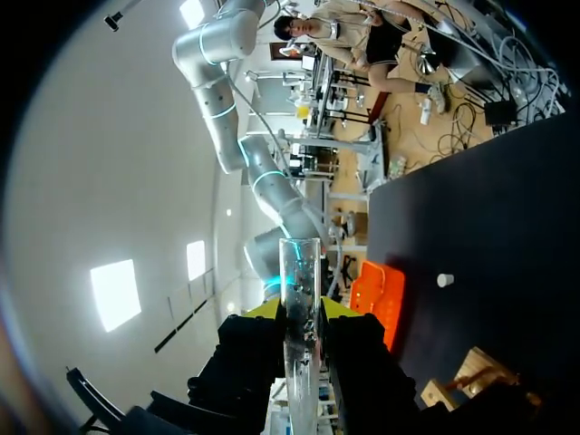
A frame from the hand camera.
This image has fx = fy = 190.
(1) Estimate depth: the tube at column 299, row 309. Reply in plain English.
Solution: Relative to the camera, the tube at column 299, row 309 sits at a depth of 13.2 centimeters.
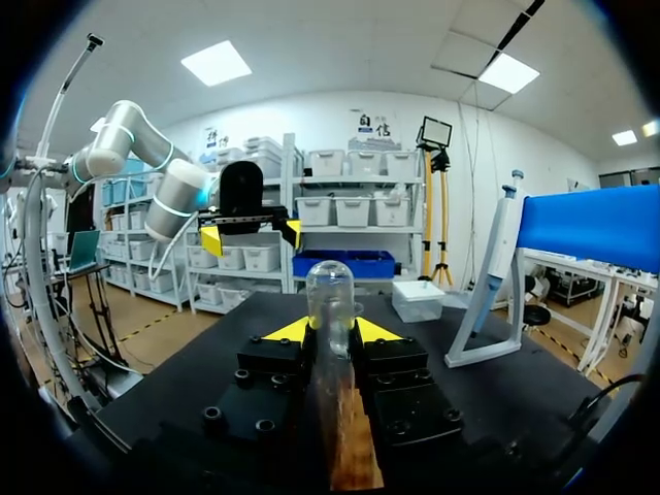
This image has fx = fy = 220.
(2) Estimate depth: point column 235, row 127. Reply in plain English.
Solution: Relative to the camera, point column 235, row 127 sits at a depth of 235.1 centimeters.
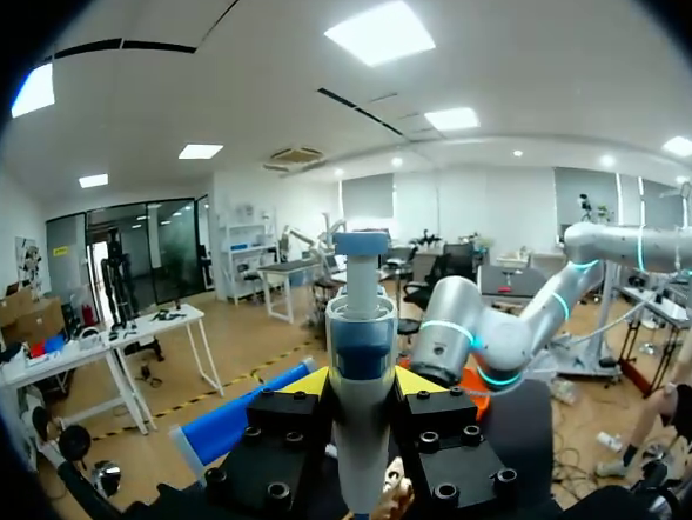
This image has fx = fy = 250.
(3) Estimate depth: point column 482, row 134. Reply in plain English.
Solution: Relative to the camera, point column 482, row 134 sits at a depth of 298.4 centimeters.
